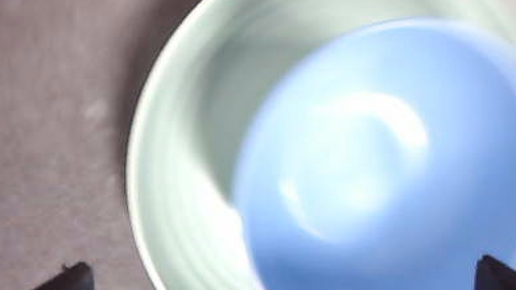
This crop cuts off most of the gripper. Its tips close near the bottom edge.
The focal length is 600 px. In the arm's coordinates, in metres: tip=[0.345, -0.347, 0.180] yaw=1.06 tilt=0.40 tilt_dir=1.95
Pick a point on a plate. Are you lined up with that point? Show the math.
Plate: at (190, 124)
Going straight down, the gripper lands at: (205, 181)
Gap right in the picture ≈ -0.007 m
Gap up in the picture ≈ 0.026 m
Picture right, in the arm's axes = (cos(yaw), sin(yaw)) = (cos(1.06), sin(1.06)) = (0.489, 0.872)
Picture up, in the arm's axes = (-sin(yaw), cos(yaw)) = (-0.872, 0.489)
Move = gap right × picture right + gap up × picture up = -0.007 × (0.489, 0.872) + 0.026 × (-0.872, 0.489) = (-0.026, 0.007) m
Goal = tip + move = (0.345, -0.347) + (-0.026, 0.007) = (0.319, -0.340) m
Distance to move = √((-0.026)² + 0.007²) = 0.027 m
Lined up (within 0.02 m)? 0.027 ≥ 0.02, so no
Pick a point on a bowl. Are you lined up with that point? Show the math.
Bowl: at (384, 183)
Going straight down, the gripper lands at: (205, 181)
Gap right in the picture ≈ 0.088 m
Gap up in the picture ≈ -0.005 m
Picture right, in the arm's axes = (cos(yaw), sin(yaw)) = (cos(1.06), sin(1.06)) = (0.489, 0.872)
Picture up, in the arm's axes = (-sin(yaw), cos(yaw)) = (-0.872, 0.489)
Move = gap right × picture right + gap up × picture up = 0.088 × (0.489, 0.872) + (-0.005) × (-0.872, 0.489) = (0.047, 0.074) m
Goal = tip + move = (0.345, -0.347) + (0.047, 0.074) = (0.392, -0.273) m
Distance to move = √(0.047² + 0.074²) = 0.088 m
Lined up (within 0.02 m)? 0.088 ≥ 0.02, so no
